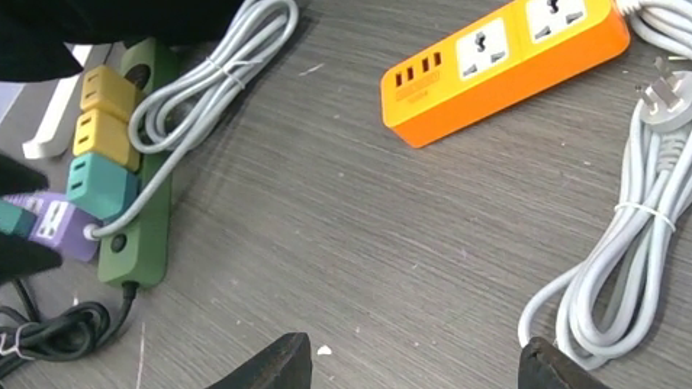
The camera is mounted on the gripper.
Q1. Before I do anything, I need to know how wide the orange power strip at pixel (556, 31) is. [millimetres]
A1. 56

Q2. What's the distance from my viewpoint to the green power strip at pixel (129, 257) in millimetres?
A2. 492

Q3. Who's farther from the camera here, the teal plug at pixel (103, 187) or the orange power strip at pixel (556, 31)?
A3. teal plug

Q4. What is the longest measurement of the orange power strip at pixel (556, 31) in millimetres?
A4. 157

